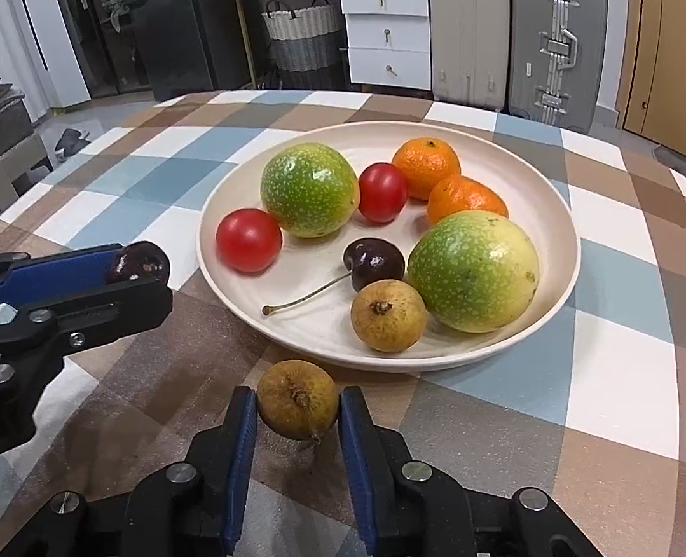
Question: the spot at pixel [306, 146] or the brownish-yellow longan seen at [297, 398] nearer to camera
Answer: brownish-yellow longan seen at [297, 398]

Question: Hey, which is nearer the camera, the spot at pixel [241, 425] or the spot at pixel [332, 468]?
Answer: spot at pixel [241, 425]

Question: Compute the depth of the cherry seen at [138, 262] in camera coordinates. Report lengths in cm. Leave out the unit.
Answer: 12.9

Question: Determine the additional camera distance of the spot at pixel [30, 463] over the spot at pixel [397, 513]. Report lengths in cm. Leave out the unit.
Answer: 5.0

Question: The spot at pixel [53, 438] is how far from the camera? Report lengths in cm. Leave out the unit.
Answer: 13.0

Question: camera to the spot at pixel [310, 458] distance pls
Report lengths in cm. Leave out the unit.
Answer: 12.9

